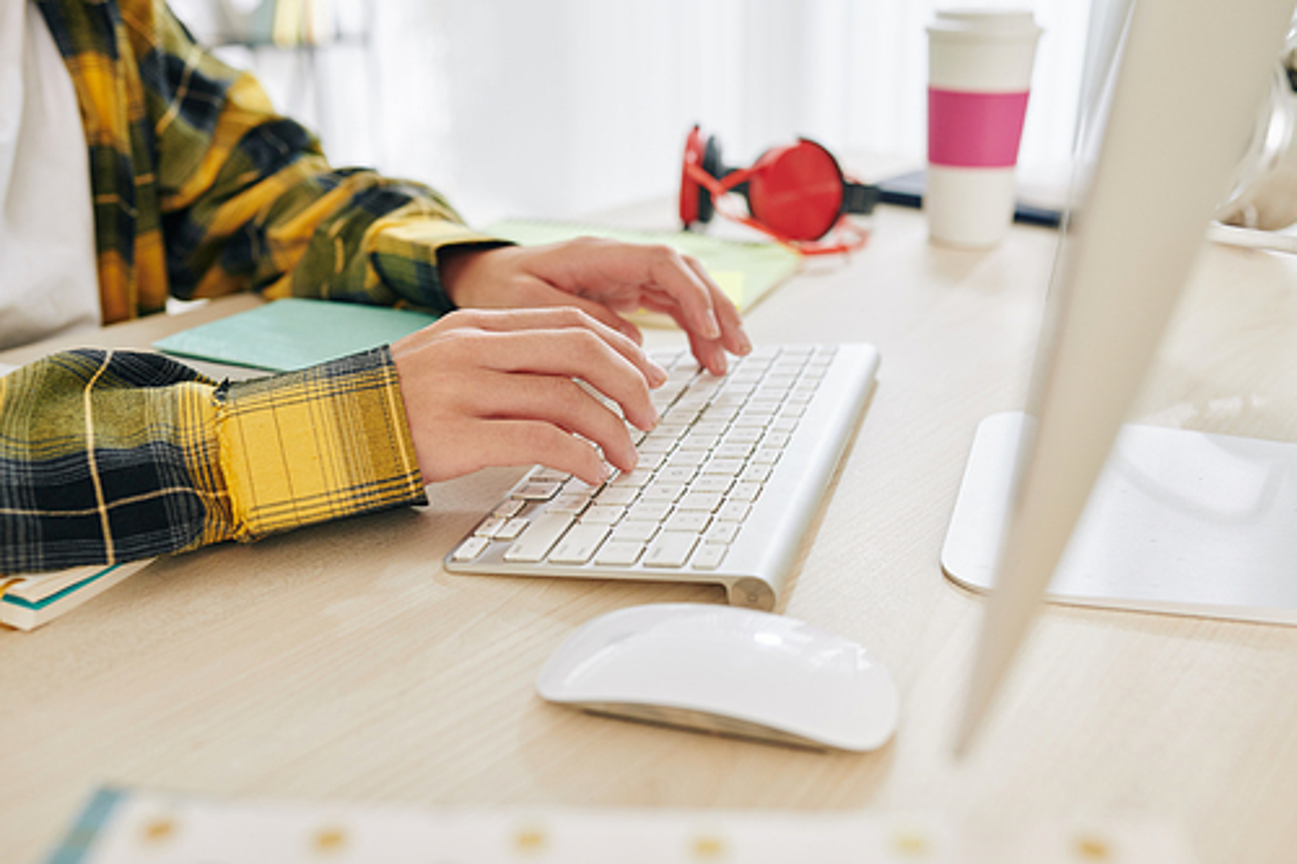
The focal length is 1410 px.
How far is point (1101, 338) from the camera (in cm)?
35.7
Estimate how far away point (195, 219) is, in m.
0.848
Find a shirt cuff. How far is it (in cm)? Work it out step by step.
Position in the image: (317, 444)
Edge pixels: (224, 470), (405, 419)
Size in pixels = √((405 − 224)² + (470 − 419)²) = 188 px
True size ≈ 7.1 cm
Distance from the camera = focal length × true size ÷ size in pixels = 1410 × 7.1 ÷ 188 = 53.2 cm
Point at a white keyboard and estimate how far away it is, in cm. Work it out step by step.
Position in the image: (696, 481)
Edge pixels: (447, 569), (867, 393)
Size in pixels = √((867 − 447)² + (569 − 393)²) = 455 px
True size ≈ 17.4 cm
Distance from the camera = focal length × true size ÷ size in pixels = 1410 × 17.4 ÷ 455 = 53.9 cm
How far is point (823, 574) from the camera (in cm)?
50.4
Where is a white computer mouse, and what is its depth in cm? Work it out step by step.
Position in the image: (727, 675)
Edge pixels: (553, 655), (898, 699)
Size in pixels = √((898 − 553)² + (699 − 655)²) = 348 px
True size ≈ 10.7 cm
Distance from the camera = focal length × true size ÷ size in pixels = 1410 × 10.7 ÷ 348 = 43.4 cm
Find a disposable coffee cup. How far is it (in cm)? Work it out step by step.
Position in the image: (976, 123)
Edge pixels: (963, 245), (987, 11)
Size in pixels = √((987 − 963)² + (245 − 11)²) = 235 px
True size ≈ 14.5 cm
Distance from the camera = focal length × true size ÷ size in pixels = 1410 × 14.5 ÷ 235 = 87.0 cm
